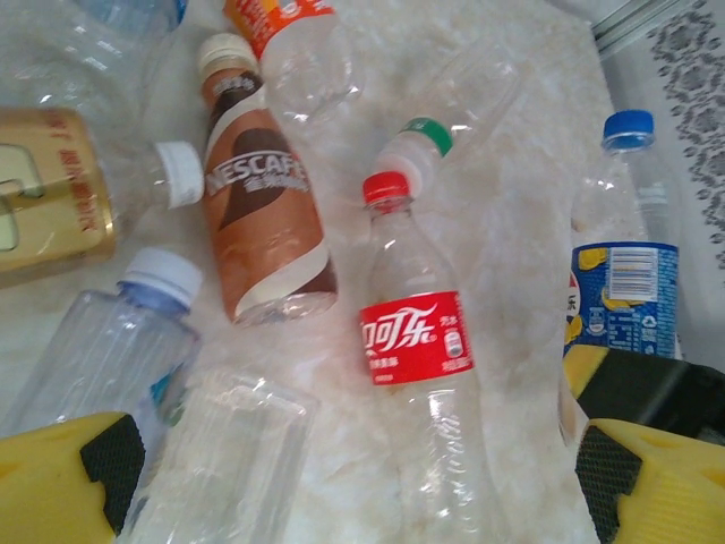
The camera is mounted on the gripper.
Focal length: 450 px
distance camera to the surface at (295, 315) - 235 millimeters.
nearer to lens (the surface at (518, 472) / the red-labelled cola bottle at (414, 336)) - The red-labelled cola bottle at (414, 336).
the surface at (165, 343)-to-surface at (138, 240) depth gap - 39 millimeters.
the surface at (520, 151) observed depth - 440 millimeters.
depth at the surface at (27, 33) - 206 millimeters.
